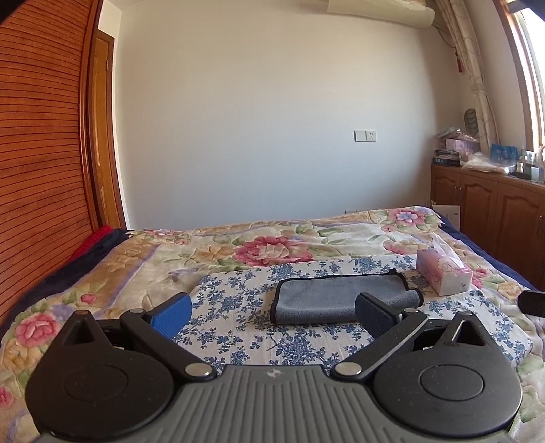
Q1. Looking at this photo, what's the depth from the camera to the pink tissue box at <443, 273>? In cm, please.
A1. approximately 44.7 cm

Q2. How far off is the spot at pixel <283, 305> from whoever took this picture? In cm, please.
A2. approximately 47.1 cm

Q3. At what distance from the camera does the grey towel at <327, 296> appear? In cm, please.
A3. approximately 50.9 cm

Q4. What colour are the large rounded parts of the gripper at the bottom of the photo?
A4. Black

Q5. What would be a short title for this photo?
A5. Gripper above a floral bed

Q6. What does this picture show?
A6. A gripper reaches over a bed with floral covers, where a folded grey cloth lies near a pink and white pack, with wooden furniture on both sides of the room.

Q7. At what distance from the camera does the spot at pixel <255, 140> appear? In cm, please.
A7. approximately 167.4 cm

